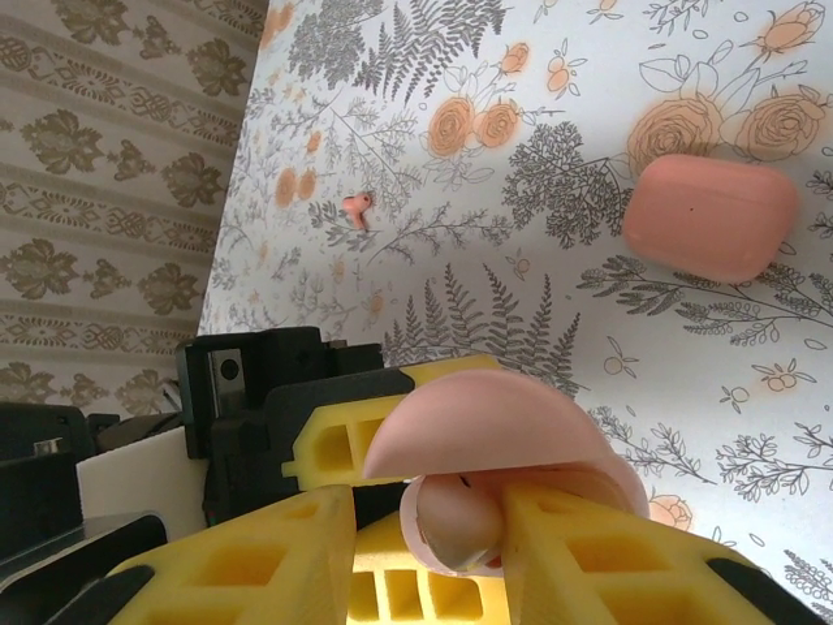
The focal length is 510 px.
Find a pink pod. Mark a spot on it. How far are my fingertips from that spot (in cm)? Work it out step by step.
Where the fingertips would meet: pixel (426, 505), depth ≈ 9.3 cm
Pink pod: pixel (710, 218), depth ≈ 19.1 cm
Ahead = object depth - fingertip depth = 19.1 - 9.3 = 9.8 cm
Right of the fingertips ≈ 10.9 cm
Down from the fingertips ≈ -7.1 cm
Straight-line distance = √(ahead² + right² + down²) = √(9.8² + 10.9² + (-7.1)²) = 16.3 cm
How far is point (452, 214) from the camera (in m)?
0.320
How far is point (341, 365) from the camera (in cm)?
18.4
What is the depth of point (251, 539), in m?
0.071
